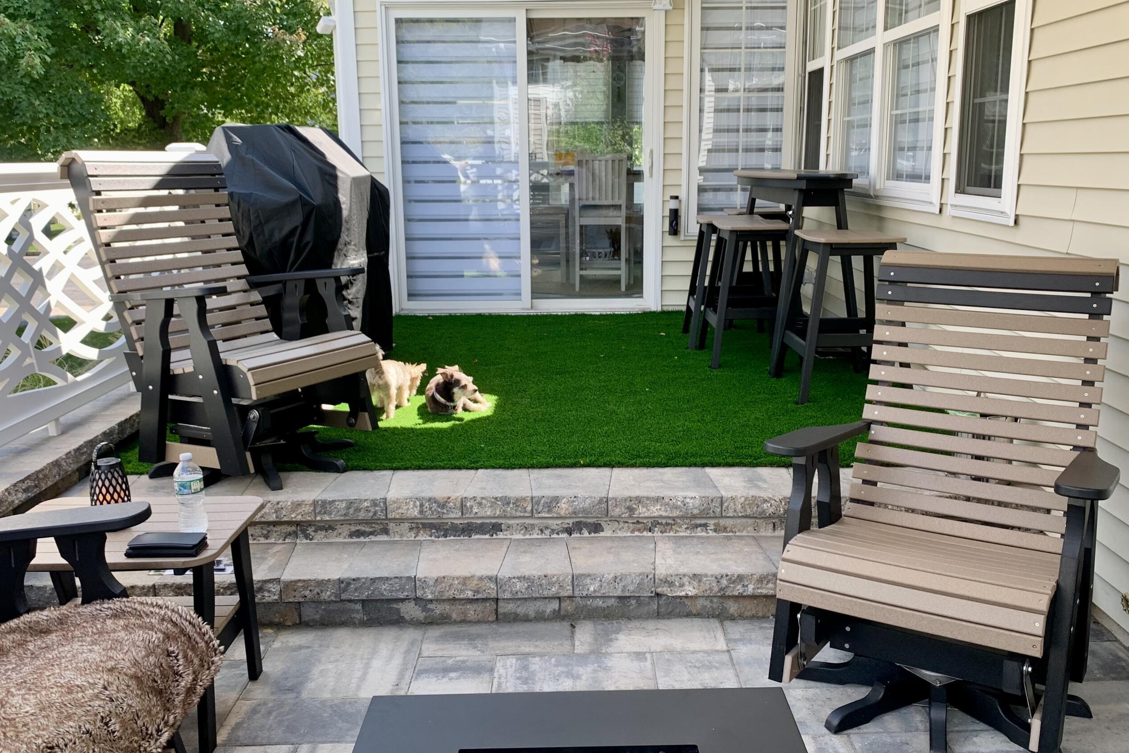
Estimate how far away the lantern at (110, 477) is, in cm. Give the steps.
Endpoints: (103, 442), (111, 504)
Actual size ≈ 15.5 cm
Size in pixels = √((111 - 103)² + (504 - 442)²) = 63 px
Focal length ≈ 1010 px
Depth = focal length × actual size / size in pixels = 1010 × 15.5 / 63 = 248.5 cm
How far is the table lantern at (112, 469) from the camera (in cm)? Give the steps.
Endpoints: (103, 442), (111, 504)
Actual size ≈ 15.4 cm
Size in pixels = √((111 - 103)² + (504 - 442)²) = 63 px
Depth = focal length × actual size / size in pixels = 1010 × 15.4 / 63 = 246.9 cm
